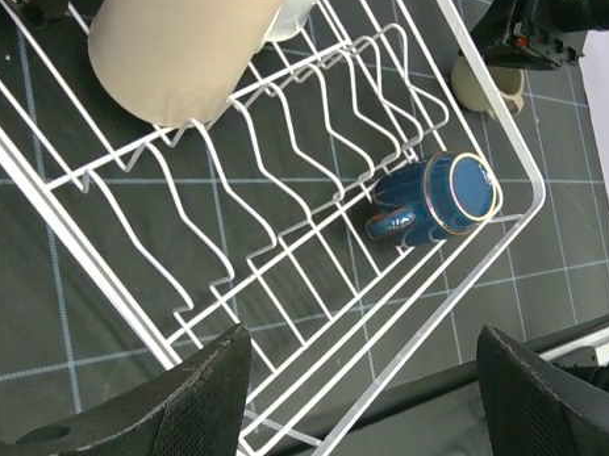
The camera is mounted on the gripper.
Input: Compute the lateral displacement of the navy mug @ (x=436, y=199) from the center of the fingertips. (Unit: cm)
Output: 4.8 centimetres right.
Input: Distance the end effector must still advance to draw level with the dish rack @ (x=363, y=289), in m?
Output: 0.188 metres.
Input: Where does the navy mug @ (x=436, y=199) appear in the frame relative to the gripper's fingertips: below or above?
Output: Above.
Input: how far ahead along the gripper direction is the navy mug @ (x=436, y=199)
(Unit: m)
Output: 0.194 metres.
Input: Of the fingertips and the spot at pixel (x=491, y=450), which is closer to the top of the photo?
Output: The fingertips.
